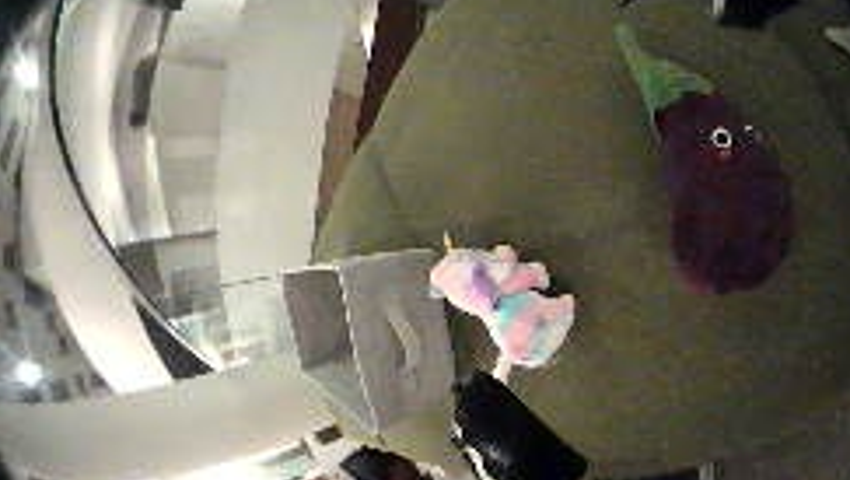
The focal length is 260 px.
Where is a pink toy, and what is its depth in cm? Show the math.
Pixel: (487, 285)
Edges: (468, 250), (549, 355)
Apparent size = sqrt((549 - 468)^2 + (355 - 250)^2) = 133 px
Real size: about 12.1 cm
Distance from the camera = focal length * real size / apparent size = 260 * 12.1 / 133 = 23.7 cm
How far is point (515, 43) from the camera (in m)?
0.26
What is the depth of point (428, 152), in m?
0.39
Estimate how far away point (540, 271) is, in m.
0.25
